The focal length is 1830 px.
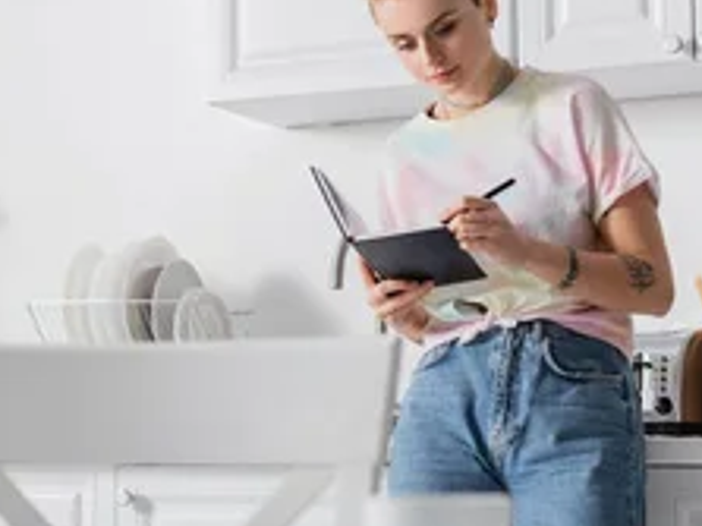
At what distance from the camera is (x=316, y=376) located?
5.07ft

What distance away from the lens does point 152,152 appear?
376cm

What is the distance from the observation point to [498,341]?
7.83ft

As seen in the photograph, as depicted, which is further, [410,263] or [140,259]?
[140,259]

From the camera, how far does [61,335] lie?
3.59 metres

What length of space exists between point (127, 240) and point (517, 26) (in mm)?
1022

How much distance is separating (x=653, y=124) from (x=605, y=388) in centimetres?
107

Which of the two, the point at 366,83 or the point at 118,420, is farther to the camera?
the point at 366,83

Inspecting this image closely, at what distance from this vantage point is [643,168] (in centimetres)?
234

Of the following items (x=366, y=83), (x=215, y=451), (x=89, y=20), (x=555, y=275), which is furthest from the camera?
(x=89, y=20)

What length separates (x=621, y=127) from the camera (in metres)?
2.35

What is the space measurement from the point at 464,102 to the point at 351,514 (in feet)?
3.42

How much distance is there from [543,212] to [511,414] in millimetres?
261

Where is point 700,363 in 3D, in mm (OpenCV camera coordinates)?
(591, 172, 3193)

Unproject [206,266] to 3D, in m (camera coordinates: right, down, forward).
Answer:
(-0.29, 0.01, 3.67)

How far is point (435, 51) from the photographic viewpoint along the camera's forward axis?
2.39 metres

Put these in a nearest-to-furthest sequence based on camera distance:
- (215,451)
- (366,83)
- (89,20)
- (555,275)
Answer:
(215,451) < (555,275) < (366,83) < (89,20)

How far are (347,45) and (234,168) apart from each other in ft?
1.74

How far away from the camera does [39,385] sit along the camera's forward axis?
1628 millimetres

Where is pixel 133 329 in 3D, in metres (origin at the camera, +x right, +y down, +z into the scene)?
(-0.41, 0.12, 3.43)

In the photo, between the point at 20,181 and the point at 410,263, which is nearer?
the point at 410,263

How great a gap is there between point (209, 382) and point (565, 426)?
0.88 meters

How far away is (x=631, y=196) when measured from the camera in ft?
7.68
